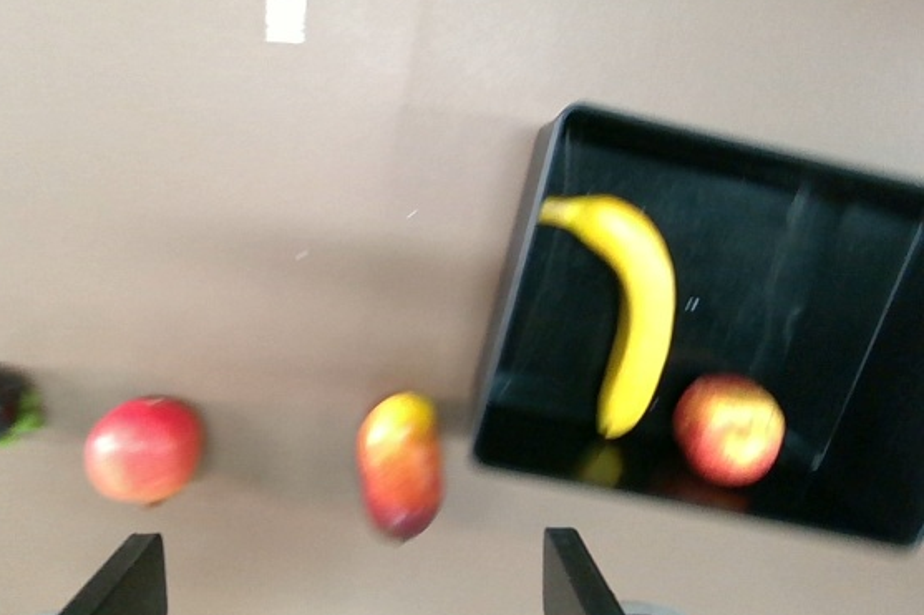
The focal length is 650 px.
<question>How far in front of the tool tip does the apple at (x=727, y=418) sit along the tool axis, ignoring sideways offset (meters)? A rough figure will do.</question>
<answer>0.29 meters more.</answer>
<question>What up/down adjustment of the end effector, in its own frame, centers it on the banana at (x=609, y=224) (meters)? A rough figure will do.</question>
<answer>Move 0.09 meters up.</answer>
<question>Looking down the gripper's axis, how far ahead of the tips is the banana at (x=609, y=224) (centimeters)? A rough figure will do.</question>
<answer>29 centimeters along the approach axis.</answer>
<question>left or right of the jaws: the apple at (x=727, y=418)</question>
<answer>Right for the apple at (x=727, y=418).</answer>
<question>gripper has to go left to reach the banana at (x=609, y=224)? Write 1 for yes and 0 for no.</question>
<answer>0</answer>
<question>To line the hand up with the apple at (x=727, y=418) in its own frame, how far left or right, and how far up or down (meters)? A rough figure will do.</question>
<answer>You'd move 0.25 meters right and 0.05 meters down.</answer>
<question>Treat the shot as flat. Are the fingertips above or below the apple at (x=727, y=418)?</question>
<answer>The fingertips appear below the apple at (x=727, y=418) in the shot.</answer>
